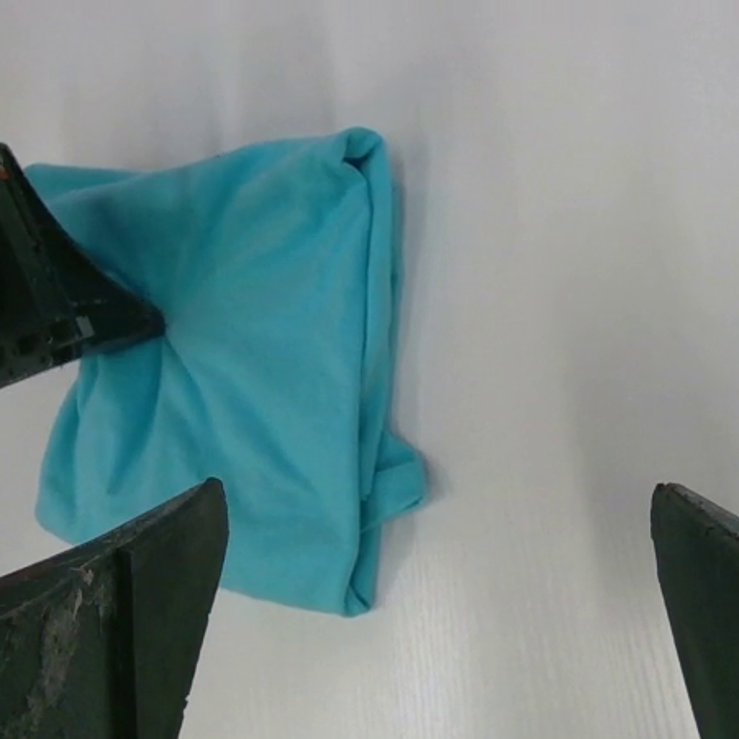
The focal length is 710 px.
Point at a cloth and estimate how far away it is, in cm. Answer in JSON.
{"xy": [244, 238], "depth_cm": 35.2}
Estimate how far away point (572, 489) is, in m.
0.281
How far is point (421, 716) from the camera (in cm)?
29.7
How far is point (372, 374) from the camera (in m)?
0.316
